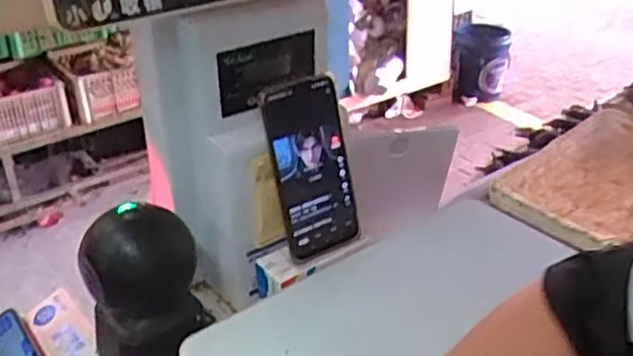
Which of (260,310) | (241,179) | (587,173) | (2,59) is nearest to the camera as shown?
(260,310)

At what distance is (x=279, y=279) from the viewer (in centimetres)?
61.4

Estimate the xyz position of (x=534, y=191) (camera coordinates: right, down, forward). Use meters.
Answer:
(0.341, 0.021, 1.060)

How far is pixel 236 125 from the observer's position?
60.5 centimetres

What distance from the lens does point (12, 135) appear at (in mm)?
2567

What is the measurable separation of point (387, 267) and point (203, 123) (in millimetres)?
205

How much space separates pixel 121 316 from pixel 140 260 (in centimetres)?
5.4

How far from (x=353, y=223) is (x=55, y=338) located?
321 millimetres

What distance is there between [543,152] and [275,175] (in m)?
0.621

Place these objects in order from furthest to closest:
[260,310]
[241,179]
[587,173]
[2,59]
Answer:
1. [2,59]
2. [587,173]
3. [241,179]
4. [260,310]

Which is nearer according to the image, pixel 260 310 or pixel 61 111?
pixel 260 310

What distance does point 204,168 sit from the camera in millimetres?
628

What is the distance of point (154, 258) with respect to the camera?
1.909 ft

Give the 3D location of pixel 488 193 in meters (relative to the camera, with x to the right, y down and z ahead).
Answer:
(0.266, 0.024, 1.046)

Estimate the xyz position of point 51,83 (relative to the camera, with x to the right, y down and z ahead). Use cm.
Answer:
(-97.6, -34.8, 254.2)

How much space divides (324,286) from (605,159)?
2.265ft

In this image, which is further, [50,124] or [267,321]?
[50,124]

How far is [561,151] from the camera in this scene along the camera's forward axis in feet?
3.599

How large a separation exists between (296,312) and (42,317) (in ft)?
1.001

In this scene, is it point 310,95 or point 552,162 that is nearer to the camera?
point 310,95

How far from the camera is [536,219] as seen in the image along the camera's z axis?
99.3 centimetres

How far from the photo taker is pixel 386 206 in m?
0.808

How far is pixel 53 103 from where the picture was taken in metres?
2.588
